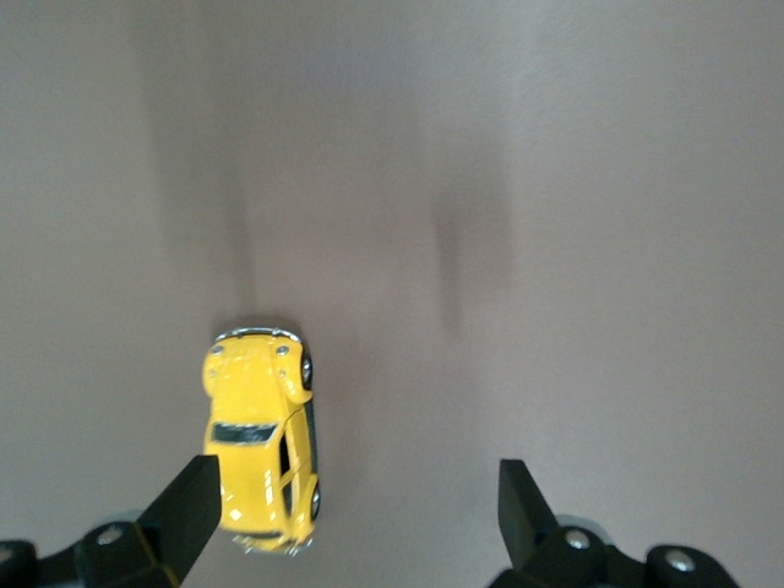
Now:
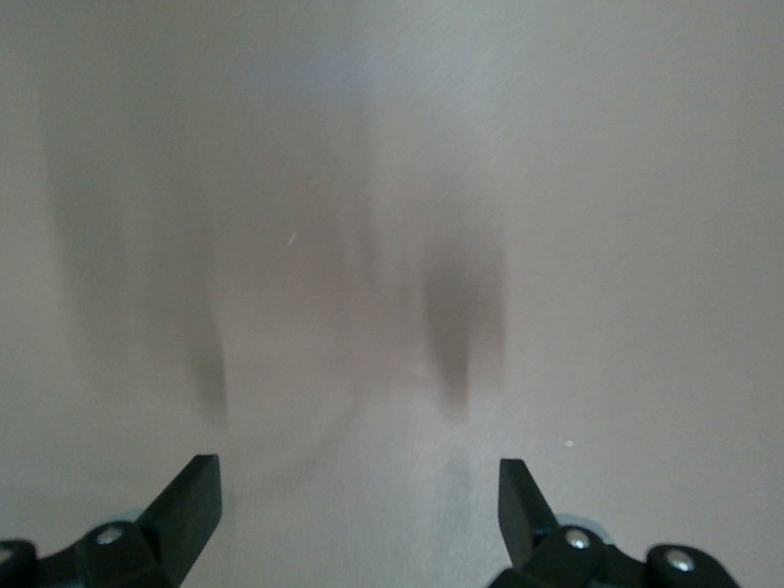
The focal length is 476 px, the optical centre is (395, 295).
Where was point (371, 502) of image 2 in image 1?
out of view
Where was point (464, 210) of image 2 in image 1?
[438, 536]
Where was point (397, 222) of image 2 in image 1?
[389, 542]
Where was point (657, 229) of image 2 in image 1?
hidden
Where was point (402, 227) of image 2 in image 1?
[392, 545]
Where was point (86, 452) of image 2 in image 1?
out of view
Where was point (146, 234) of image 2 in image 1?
[219, 544]
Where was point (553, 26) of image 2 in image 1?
[501, 412]
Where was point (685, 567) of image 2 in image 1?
on the gripper
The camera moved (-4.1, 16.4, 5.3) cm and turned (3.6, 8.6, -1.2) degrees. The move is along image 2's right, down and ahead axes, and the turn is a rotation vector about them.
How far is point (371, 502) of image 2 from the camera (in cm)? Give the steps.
Same point in image 1: out of view, so can't triangulate
Depth ≈ 18.2 cm
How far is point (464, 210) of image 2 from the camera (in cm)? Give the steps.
Same point in image 1: (438, 536)
Lens distortion: small
With the camera's turn undone = (438, 536) rotated by (-3.6, -8.6, 1.2) degrees = (361, 575)
Disparity in y = 575 - 210 = 365 px
Pixels from centre = 575 - 295 = 280 px
Depth = (focal length × move down - pixels from centre × move ahead) / disparity = (476 × 16.4 - 280 × 5.3) / 365 = (7806.4 - 1484) / 365 = 6322.4 / 365 = 17.3 cm
